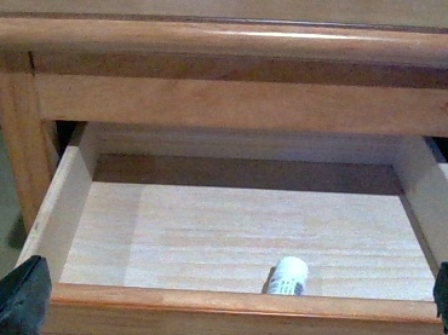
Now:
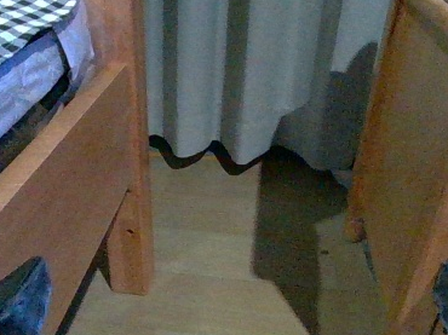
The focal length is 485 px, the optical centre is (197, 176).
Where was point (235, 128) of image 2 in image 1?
hidden
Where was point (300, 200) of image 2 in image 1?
hidden
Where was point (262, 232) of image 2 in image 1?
hidden
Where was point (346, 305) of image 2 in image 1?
hidden
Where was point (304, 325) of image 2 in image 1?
hidden
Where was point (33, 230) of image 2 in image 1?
out of view
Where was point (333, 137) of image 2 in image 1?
hidden
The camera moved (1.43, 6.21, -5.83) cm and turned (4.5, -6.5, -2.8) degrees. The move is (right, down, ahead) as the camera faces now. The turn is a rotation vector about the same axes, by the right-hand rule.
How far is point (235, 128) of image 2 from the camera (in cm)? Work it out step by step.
Match in image 1: hidden, so can't triangulate
Depth ≈ 104.9 cm
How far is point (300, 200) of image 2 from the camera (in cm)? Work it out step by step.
Match in image 1: hidden, so can't triangulate
Depth ≈ 101.1 cm
